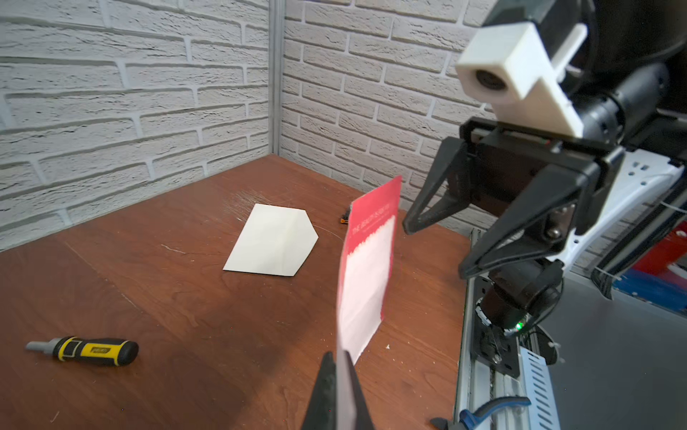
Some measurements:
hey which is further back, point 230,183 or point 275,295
Point 230,183.

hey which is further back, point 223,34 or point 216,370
Point 223,34.

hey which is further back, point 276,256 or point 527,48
Point 276,256.

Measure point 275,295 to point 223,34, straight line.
About 0.628 m.

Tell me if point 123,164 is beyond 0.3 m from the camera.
Yep.

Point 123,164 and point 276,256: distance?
About 0.395 m.

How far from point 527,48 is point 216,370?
About 0.407 m.

